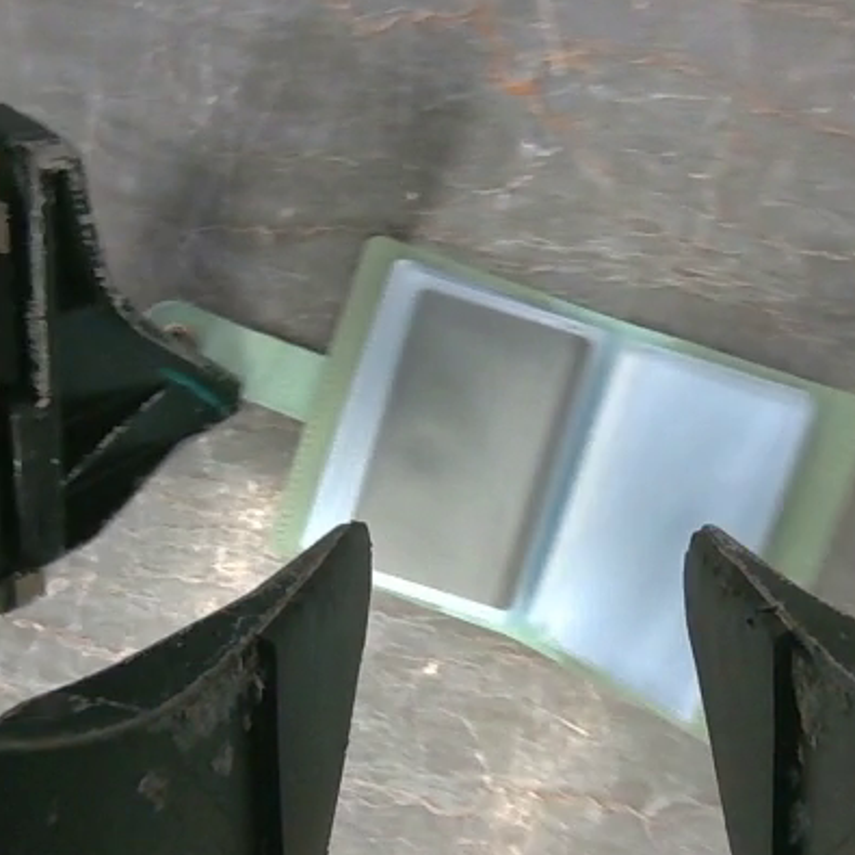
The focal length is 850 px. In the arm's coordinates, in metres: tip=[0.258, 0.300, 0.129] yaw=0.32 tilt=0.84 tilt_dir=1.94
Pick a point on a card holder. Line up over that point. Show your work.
Card holder: at (840, 453)
Where the gripper would land: (547, 484)
Error right in the image ≈ 0.089 m
Error up in the image ≈ 0.009 m
Image right, in the arm's axes = (cos(yaw), sin(yaw)) = (cos(0.32), sin(0.32)) = (0.949, 0.315)
Image up, in the arm's axes = (-sin(yaw), cos(yaw)) = (-0.315, 0.949)
Move = error right * image right + error up * image up = 0.089 * (0.949, 0.315) + 0.009 * (-0.315, 0.949) = (0.082, 0.037) m
Target = tip + move = (0.258, 0.300) + (0.082, 0.037) = (0.340, 0.337) m
Length of the move = sqrt(0.082^2 + 0.037^2) = 0.090 m
Already lined up (within 0.02 m)? 0.090 >= 0.02, so no
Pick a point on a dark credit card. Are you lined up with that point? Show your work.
Dark credit card: at (485, 442)
Where the gripper would land: (547, 484)
Error right in the image ≈ -0.019 m
Error up in the image ≈ 0.014 m
Image right, in the arm's axes = (cos(yaw), sin(yaw)) = (cos(0.32), sin(0.32)) = (0.949, 0.315)
Image up, in the arm's axes = (-sin(yaw), cos(yaw)) = (-0.315, 0.949)
Move = error right * image right + error up * image up = -0.019 * (0.949, 0.315) + 0.014 * (-0.315, 0.949) = (-0.022, 0.007) m
Target = tip + move = (0.258, 0.300) + (-0.022, 0.007) = (0.236, 0.307) m
Length of the move = sqrt((-0.022)^2 + 0.007^2) = 0.023 m
Lined up (within 0.02 m)? 0.023 >= 0.02, so no
